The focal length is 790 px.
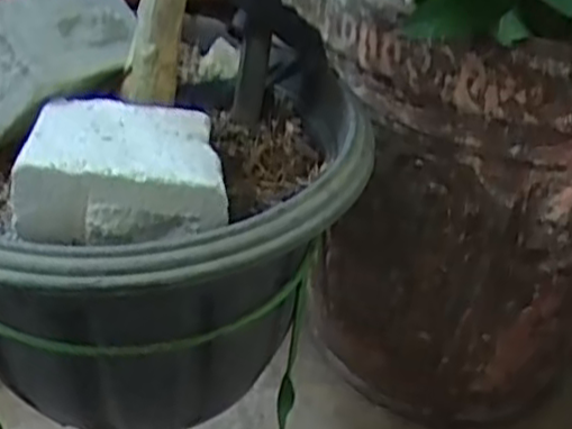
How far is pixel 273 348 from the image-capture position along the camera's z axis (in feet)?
2.13

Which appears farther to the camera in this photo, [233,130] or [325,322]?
[325,322]

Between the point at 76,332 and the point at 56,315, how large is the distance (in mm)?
18

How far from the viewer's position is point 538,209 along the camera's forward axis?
0.71m

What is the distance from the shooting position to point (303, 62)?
0.65 meters

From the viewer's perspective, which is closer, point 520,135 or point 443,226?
point 520,135

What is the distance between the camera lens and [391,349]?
88.3 centimetres

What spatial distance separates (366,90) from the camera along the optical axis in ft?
2.46

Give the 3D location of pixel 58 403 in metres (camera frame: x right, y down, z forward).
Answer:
(-0.175, 0.146, 0.611)

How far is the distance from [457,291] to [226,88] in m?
0.32

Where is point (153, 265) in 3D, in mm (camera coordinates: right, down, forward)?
(-77, 30, 461)

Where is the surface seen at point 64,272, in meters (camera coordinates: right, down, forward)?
(-0.127, 0.033, 0.455)

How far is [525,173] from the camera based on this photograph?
0.70m

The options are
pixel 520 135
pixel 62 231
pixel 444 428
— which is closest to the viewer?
pixel 62 231

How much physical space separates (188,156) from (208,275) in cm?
8.9

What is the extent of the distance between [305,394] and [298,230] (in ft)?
1.84

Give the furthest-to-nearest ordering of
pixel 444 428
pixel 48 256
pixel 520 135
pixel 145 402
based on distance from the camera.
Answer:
pixel 444 428 → pixel 520 135 → pixel 145 402 → pixel 48 256

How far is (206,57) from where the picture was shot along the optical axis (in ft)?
2.34

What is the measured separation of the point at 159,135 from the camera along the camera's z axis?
534mm

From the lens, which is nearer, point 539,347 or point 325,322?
point 539,347

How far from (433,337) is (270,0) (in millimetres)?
426

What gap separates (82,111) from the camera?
1.793ft

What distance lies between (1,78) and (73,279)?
0.18 meters
